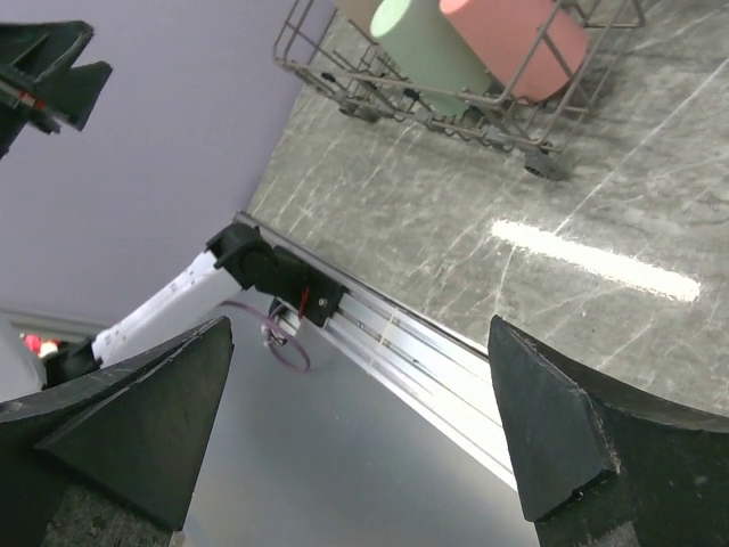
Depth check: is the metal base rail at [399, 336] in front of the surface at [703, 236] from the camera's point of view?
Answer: no
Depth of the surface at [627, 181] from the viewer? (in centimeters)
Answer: 41.7
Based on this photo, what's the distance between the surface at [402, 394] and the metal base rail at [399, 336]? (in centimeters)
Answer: 7.0
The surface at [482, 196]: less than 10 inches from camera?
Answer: no
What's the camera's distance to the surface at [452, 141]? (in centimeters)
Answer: 57.7
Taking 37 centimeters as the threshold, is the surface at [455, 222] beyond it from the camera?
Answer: yes
